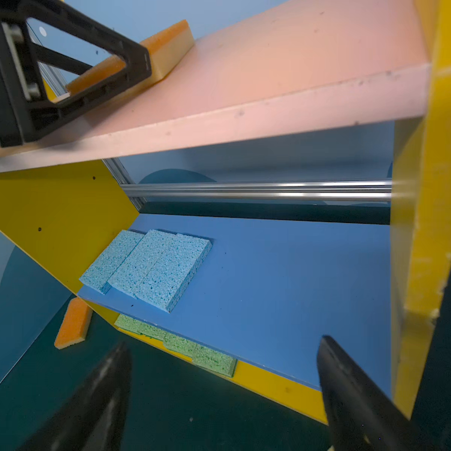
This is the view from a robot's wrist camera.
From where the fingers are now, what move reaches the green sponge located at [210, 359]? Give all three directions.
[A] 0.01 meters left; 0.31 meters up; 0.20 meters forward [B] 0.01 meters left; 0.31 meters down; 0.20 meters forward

[B]

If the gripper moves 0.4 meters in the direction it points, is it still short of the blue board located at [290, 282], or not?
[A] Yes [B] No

[B]

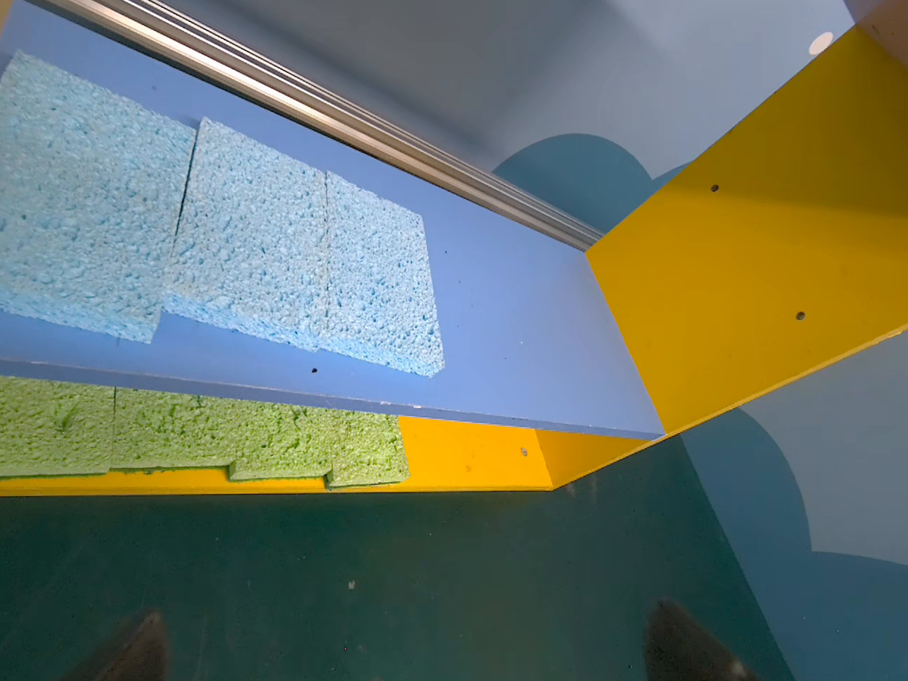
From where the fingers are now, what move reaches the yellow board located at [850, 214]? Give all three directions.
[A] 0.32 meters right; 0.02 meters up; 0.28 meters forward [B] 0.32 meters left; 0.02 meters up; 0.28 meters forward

[A]

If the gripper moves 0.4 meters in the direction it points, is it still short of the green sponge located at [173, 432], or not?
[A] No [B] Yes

[A]

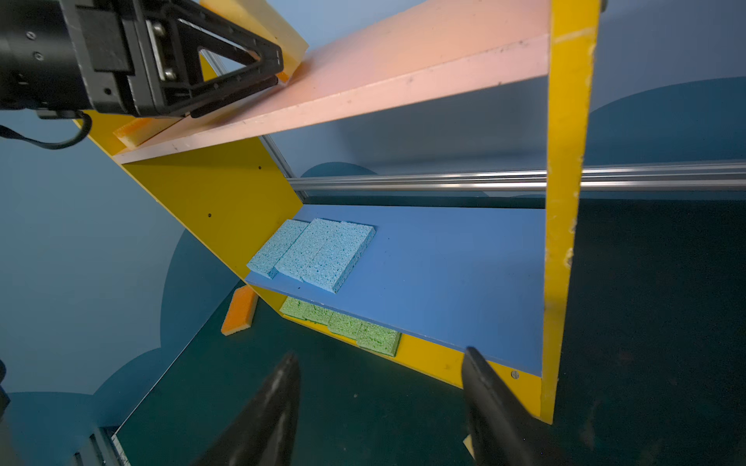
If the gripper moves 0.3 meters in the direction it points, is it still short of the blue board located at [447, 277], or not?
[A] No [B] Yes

[A]

